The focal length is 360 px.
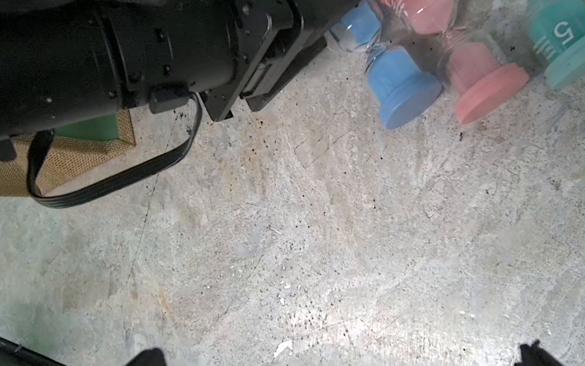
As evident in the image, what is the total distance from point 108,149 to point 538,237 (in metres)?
0.393

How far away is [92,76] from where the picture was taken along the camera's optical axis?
0.149m

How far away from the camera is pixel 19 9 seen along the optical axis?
0.402 ft

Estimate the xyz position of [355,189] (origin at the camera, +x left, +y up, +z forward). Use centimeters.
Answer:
(-5.0, -0.4, 26.9)

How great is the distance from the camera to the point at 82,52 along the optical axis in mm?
144

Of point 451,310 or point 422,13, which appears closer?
point 422,13

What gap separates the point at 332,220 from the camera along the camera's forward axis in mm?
280

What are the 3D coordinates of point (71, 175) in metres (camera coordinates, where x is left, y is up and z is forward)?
(0.250, 0.010, 0.445)

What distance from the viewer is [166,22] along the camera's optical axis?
0.523 ft

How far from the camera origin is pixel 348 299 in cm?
27.3

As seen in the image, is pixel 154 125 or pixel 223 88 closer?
pixel 223 88

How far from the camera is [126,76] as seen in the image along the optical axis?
0.155m

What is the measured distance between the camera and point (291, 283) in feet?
0.984

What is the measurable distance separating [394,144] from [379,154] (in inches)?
0.50

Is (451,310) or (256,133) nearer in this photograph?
(451,310)

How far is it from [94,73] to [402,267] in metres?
0.210

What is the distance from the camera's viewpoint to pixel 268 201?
0.311 m

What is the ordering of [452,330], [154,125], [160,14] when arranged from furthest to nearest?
[154,125] → [452,330] → [160,14]

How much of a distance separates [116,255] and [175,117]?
0.525 feet

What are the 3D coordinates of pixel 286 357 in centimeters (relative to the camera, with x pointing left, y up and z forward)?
(0.2, -13.3, 30.3)

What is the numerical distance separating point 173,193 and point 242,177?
0.285ft

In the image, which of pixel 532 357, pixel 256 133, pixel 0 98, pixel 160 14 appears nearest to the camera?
pixel 532 357

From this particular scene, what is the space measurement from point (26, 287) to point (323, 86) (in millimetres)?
475
